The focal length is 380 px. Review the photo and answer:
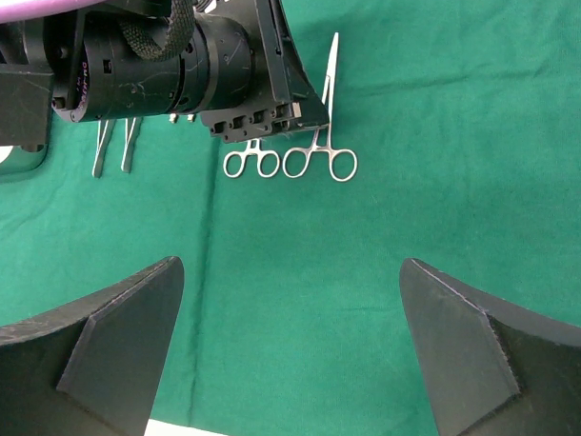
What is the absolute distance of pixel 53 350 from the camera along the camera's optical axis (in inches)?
2.83

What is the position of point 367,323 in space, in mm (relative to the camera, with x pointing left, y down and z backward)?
(-60, 82, -294)

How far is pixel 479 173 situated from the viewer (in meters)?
0.283

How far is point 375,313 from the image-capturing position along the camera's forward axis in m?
0.292

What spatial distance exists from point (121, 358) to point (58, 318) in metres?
0.021

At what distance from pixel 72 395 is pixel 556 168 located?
311mm

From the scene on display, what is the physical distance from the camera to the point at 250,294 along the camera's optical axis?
0.330 m

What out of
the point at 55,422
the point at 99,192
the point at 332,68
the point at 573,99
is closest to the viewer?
the point at 55,422

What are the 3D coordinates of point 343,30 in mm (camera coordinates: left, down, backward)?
(-49, -173, -342)

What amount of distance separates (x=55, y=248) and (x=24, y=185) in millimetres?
102

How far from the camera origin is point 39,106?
0.470ft

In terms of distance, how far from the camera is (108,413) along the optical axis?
9.2 cm

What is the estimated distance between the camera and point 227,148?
362mm

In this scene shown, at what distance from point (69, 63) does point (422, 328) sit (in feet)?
0.571

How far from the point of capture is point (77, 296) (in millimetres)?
392

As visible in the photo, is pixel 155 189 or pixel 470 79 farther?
pixel 155 189

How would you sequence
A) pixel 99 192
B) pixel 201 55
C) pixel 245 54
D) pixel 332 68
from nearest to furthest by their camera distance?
1. pixel 201 55
2. pixel 245 54
3. pixel 332 68
4. pixel 99 192

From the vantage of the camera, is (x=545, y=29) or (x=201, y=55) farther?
(x=545, y=29)

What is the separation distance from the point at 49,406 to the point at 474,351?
0.089 m

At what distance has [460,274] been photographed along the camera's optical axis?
27.6 centimetres

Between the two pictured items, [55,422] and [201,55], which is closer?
[55,422]

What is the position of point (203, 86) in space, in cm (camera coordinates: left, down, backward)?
(4.9, -7.4, -20.9)

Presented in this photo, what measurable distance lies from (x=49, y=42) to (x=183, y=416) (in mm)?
307
